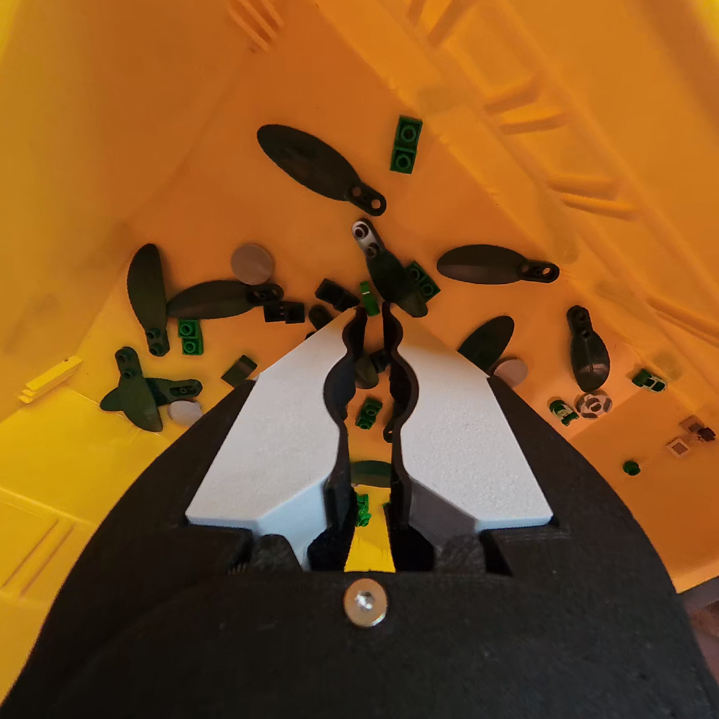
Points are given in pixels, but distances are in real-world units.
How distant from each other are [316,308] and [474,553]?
11.3 centimetres

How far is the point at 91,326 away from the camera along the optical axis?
0.161 metres

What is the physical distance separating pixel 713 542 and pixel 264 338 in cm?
22.3

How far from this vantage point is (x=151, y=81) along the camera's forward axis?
8.6 centimetres

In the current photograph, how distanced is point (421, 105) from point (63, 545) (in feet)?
0.638

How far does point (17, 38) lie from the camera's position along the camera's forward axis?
0.057 metres

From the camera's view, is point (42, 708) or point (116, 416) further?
point (116, 416)

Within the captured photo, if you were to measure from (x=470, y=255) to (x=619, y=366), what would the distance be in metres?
0.093

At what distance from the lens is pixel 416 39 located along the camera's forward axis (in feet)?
0.246

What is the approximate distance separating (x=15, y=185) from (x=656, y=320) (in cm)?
16.7

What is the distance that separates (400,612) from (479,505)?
0.024m

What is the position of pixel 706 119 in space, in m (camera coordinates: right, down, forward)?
(0.041, -0.028, 0.041)

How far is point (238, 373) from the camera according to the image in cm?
16.8

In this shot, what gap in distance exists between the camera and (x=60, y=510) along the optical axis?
0.151 metres

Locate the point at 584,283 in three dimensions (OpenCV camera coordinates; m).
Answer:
(0.087, -0.030, 0.139)

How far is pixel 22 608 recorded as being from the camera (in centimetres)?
13.0

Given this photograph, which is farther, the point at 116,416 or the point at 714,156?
the point at 116,416

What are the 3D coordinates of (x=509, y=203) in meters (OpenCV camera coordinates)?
(0.053, -0.056, 0.126)

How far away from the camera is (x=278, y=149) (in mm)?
122

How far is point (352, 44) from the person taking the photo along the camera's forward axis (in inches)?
4.27
